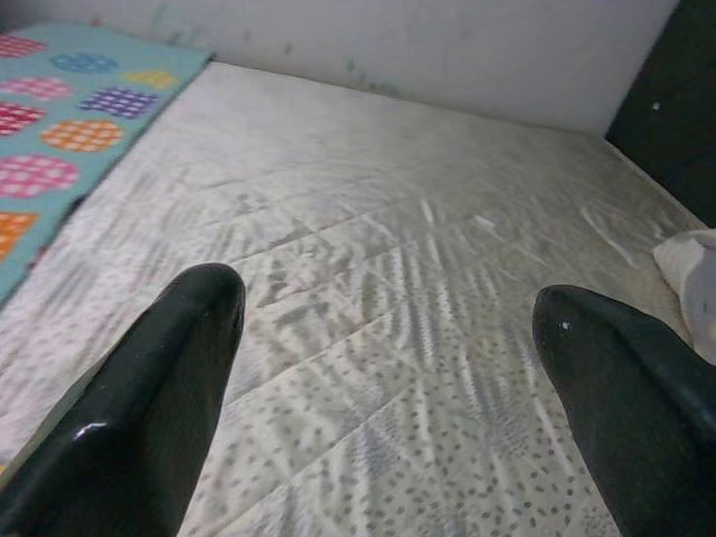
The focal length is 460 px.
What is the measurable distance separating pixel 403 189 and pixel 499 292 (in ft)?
0.968

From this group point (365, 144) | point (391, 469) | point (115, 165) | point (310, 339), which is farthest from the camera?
point (365, 144)

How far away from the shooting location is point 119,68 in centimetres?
101.4

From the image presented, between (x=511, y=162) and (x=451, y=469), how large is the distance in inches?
33.19

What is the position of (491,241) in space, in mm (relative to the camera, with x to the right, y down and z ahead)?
(220, -49, 786)

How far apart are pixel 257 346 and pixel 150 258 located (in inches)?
7.72

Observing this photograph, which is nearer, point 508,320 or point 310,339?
point 310,339

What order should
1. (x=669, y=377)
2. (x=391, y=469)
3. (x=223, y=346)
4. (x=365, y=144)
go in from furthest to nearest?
(x=365, y=144) → (x=391, y=469) → (x=223, y=346) → (x=669, y=377)

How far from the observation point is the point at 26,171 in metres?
0.661

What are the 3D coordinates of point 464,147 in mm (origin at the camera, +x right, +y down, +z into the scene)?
(246, -298, 1110)

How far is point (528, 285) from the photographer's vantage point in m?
0.704

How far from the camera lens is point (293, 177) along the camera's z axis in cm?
81.5

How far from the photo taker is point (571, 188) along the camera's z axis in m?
1.046

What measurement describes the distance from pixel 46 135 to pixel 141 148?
0.468 ft

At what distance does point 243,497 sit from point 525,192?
32.53 inches

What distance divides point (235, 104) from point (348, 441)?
83.5cm

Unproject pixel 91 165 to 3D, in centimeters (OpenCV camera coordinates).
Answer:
(-42.6, -16.4, 71.0)

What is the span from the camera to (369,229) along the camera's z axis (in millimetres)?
733

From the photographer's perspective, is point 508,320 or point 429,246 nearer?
point 508,320

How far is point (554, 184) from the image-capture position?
1050mm

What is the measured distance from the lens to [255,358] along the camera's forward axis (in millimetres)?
490

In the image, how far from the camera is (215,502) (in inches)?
14.56

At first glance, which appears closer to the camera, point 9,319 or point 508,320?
point 9,319
